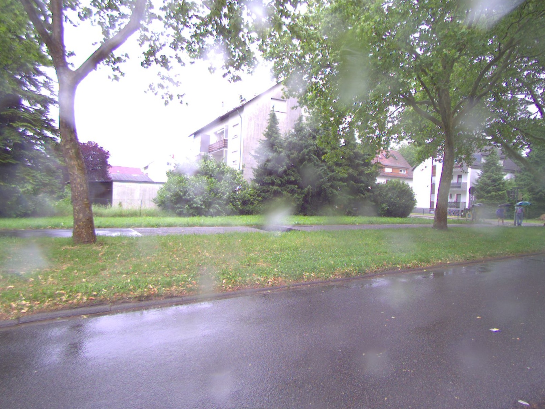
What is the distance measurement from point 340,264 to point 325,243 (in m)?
2.77

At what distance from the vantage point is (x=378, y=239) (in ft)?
37.4

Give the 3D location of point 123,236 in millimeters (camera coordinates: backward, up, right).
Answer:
(-9230, -850, -4165)

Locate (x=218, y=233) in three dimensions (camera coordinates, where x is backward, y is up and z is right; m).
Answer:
(-10.83, -0.89, -1.75)

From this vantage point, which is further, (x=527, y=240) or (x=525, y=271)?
(x=527, y=240)

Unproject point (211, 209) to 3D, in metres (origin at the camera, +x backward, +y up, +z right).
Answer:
(-24.27, -0.36, -4.49)

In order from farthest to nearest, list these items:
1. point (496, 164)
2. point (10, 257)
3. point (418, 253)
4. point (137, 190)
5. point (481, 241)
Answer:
1. point (496, 164)
2. point (137, 190)
3. point (481, 241)
4. point (418, 253)
5. point (10, 257)

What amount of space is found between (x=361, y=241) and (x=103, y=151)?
4674 cm

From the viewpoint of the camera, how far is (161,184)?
24523mm

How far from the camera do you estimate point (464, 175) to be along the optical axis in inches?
2044

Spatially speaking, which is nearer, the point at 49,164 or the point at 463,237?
the point at 463,237

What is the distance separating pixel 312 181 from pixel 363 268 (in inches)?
942

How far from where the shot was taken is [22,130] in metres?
19.3

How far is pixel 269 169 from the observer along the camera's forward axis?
30.4 metres

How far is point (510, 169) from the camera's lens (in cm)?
5543

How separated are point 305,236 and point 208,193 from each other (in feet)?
46.6

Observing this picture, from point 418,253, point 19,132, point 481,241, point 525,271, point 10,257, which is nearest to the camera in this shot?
point 10,257

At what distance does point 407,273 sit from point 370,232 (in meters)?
4.36

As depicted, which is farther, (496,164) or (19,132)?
(496,164)

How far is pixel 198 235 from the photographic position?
401 inches

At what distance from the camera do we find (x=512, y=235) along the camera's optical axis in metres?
15.4

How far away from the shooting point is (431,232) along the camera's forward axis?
1450 centimetres

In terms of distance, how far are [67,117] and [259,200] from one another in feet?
74.4
